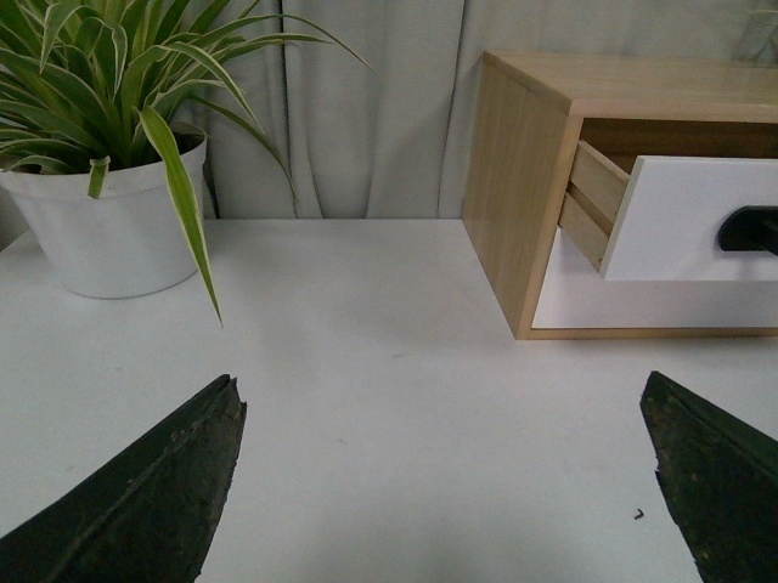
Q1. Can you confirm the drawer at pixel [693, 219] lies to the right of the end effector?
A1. yes

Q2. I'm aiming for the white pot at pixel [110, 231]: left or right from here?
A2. left

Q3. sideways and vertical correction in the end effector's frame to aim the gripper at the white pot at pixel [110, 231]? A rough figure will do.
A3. left by 26 cm, down by 9 cm

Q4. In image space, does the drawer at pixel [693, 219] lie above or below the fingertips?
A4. above

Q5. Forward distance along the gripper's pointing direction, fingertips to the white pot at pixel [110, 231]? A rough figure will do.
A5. about 32 cm

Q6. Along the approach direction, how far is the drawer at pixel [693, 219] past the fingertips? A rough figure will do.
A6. about 19 cm

